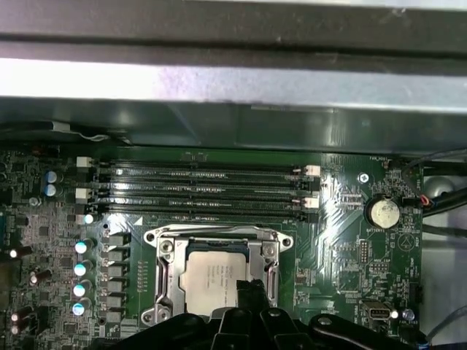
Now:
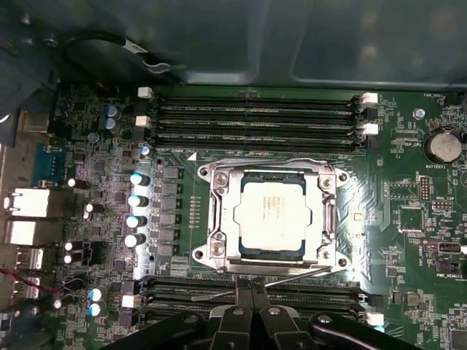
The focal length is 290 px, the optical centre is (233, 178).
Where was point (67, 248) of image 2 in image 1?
[14, 318]
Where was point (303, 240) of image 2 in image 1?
hidden
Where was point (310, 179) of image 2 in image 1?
[253, 247]
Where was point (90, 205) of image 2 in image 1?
[34, 275]
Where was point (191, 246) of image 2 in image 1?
[140, 310]
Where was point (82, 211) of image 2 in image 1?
[29, 278]
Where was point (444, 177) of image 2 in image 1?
[383, 240]
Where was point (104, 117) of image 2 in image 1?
[45, 181]
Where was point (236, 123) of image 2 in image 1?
[182, 187]
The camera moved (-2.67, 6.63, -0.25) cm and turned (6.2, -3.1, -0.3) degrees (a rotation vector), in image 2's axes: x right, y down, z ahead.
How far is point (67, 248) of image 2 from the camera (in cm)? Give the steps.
Same point in image 1: (14, 318)
Lens distortion: small
With the camera's turn undone = (14, 318) rotated by (-6.2, 3.1, 0.3) degrees = (25, 351)
Parallax in y = 351 − 248 = 103 px
Pixels from centre = 351 − 178 = 173 px
Depth = (focal length × move down − pixels from centre × move ahead) / parallax = (290 × 6.63 − 173 × (-0.25)) / 103 = (1922.7 − (-43.25)) / 103 = 1965.95 / 103 = 19.1 cm
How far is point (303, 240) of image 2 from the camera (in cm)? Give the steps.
Same point in image 1: hidden, so can't triangulate
Depth by eye ≈ 18.4 cm
